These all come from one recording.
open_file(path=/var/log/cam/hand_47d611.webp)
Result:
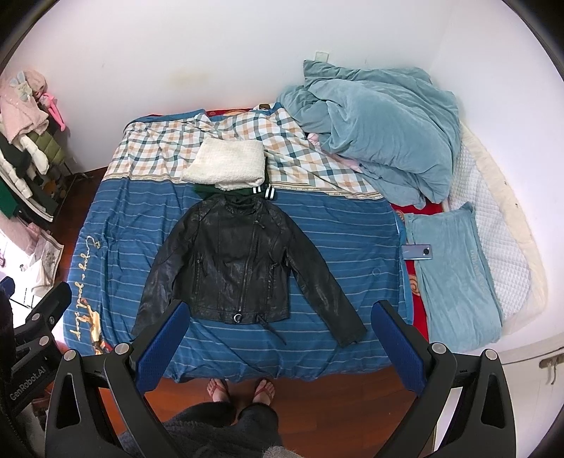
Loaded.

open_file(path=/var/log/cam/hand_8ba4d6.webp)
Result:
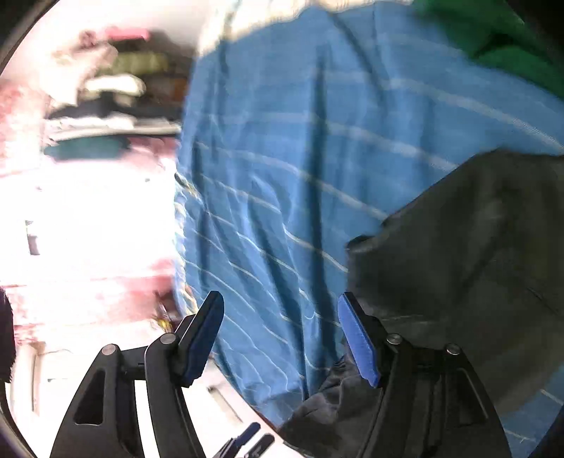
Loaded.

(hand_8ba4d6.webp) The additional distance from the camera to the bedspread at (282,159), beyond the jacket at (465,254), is 4.1 inches.
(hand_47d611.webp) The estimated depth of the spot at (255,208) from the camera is 34.6 inches.
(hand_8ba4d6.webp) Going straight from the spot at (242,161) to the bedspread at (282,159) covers 2.6 inches.
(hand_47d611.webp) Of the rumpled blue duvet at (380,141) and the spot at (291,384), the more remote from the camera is the spot at (291,384).
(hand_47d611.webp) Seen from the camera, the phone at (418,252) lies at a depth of 33.1 inches.
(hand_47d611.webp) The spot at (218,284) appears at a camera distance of 28.2 inches.
